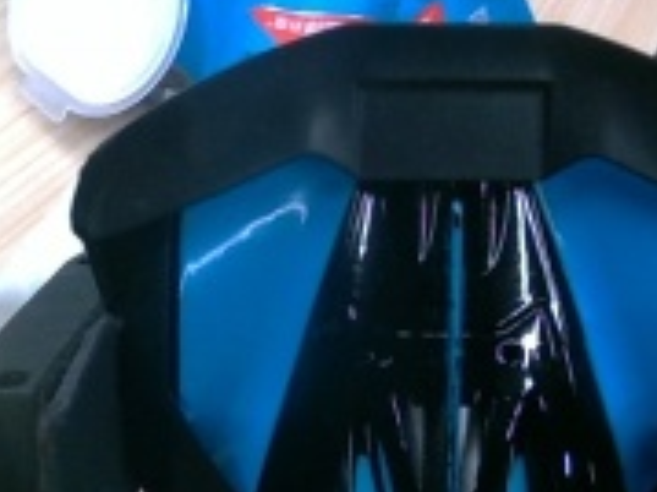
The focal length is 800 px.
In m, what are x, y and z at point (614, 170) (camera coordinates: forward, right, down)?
(0.070, 0.025, -0.007)

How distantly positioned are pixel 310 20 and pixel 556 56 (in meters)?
0.18

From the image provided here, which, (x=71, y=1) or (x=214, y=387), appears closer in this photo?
(x=214, y=387)

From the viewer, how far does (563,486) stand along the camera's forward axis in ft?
0.24

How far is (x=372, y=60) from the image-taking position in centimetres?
6.9

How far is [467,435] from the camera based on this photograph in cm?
7.4

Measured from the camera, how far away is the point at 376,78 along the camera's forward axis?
0.07 meters

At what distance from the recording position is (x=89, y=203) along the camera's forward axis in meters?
0.08

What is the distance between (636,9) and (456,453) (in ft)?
1.25

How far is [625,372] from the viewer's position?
0.07 m

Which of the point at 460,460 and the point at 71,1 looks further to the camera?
the point at 71,1

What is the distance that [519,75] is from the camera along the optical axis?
0.222 feet

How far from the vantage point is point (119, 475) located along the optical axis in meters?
0.09

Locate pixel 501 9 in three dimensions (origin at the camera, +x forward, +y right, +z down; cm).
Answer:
(27.8, 6.1, -8.3)

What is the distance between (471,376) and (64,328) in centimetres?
4.0

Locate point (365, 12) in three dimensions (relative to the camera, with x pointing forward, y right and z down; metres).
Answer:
(0.245, 0.012, -0.072)

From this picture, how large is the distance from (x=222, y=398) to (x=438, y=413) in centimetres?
2.1

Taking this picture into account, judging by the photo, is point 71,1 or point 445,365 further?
point 71,1

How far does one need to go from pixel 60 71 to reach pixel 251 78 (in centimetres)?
22.3

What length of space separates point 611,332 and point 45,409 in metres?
0.05

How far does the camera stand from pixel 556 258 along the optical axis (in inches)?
2.73
